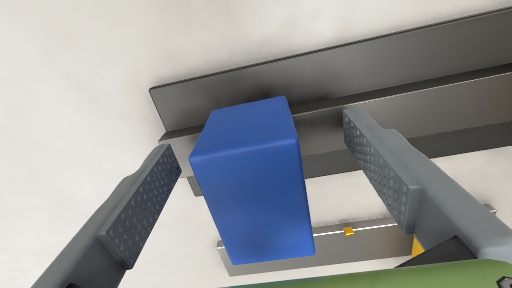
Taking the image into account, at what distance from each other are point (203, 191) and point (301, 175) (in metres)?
0.042

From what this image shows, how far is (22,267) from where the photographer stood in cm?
27.7

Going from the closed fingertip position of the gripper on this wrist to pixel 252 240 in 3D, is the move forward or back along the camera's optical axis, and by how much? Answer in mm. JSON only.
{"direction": "back", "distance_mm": 30}

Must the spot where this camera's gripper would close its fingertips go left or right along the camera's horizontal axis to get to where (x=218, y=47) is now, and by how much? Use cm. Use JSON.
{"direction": "left", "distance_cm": 2.5}

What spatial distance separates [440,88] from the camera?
0.145 m

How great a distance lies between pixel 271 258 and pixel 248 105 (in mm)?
82

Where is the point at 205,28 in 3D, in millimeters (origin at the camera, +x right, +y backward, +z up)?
(-33, -153, 75)

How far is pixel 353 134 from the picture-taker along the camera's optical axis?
4.82 inches

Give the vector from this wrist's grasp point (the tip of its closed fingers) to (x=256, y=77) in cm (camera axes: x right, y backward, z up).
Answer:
(0.0, -1.3, 4.4)

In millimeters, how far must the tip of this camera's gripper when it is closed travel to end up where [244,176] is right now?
51

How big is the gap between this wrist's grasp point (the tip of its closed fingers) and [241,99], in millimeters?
38

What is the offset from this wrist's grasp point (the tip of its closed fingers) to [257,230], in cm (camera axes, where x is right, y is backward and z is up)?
(0.1, 3.3, -4.2)

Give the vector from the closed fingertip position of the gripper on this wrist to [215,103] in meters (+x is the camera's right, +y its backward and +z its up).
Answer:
(-0.029, -0.022, 0.028)

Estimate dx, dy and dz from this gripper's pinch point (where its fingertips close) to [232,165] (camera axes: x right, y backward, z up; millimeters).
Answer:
(-10, 51, -9)

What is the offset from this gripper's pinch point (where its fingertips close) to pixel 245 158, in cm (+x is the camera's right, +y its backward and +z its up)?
(-0.4, 5.3, -0.6)

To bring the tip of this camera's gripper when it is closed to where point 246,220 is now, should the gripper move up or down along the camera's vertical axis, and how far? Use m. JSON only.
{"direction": "down", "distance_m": 0.036}

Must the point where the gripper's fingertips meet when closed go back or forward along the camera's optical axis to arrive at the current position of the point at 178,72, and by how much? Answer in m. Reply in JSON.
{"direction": "forward", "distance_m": 0.021}

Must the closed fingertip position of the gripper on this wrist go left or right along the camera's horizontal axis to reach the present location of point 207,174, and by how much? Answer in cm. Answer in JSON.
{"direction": "left", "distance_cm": 2.0}

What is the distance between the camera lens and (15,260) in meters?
0.271

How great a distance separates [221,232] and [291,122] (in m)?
0.062
